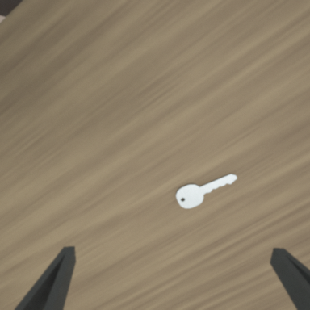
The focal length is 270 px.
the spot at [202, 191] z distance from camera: 0.222 meters
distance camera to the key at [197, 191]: 0.221 meters
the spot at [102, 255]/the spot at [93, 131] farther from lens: The spot at [102, 255]
